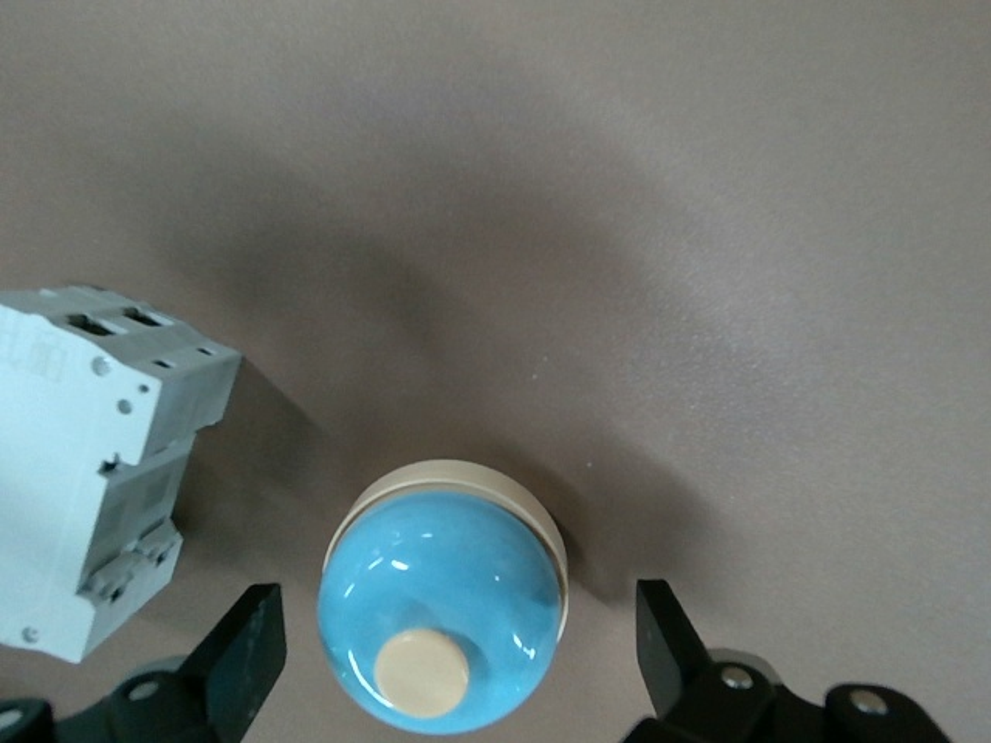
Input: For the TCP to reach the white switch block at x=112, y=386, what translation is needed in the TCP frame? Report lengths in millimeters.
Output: Estimate: 69 mm to the left, 62 mm up and 34 mm back.
